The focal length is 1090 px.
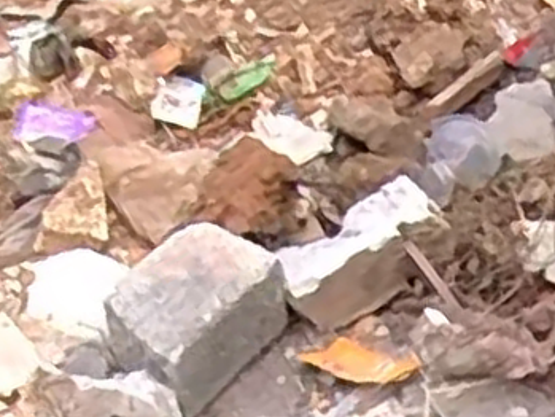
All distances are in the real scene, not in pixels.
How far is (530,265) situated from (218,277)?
256mm

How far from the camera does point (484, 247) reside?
0.95 meters

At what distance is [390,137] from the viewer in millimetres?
1046

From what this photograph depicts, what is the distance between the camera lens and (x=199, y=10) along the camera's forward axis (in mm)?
1398

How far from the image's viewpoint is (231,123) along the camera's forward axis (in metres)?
1.18

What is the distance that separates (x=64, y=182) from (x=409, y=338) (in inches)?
15.47

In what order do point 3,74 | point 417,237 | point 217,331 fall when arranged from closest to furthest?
point 217,331 → point 417,237 → point 3,74

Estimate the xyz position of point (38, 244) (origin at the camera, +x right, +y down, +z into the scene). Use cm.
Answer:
(-23.4, 3.5, 106.5)

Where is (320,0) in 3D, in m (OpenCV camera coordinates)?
(0.051, -0.247, 1.284)

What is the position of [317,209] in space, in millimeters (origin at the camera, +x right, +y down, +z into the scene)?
(39, 1, 1072)

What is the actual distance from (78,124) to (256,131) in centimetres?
21.9

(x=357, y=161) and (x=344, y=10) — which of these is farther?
(x=344, y=10)

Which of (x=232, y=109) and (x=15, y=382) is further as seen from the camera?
(x=232, y=109)

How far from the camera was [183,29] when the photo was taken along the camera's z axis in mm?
1365

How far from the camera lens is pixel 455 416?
0.85 m

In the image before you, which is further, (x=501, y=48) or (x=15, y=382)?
(x=501, y=48)

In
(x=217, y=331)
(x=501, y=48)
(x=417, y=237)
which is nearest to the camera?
(x=217, y=331)

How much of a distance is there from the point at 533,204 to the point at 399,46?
24.7 centimetres

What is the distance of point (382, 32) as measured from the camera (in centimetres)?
115.0

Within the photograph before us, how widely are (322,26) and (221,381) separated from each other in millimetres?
494

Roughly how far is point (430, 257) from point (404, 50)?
25.5cm

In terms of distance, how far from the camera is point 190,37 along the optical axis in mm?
1353

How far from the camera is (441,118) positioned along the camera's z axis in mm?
1061
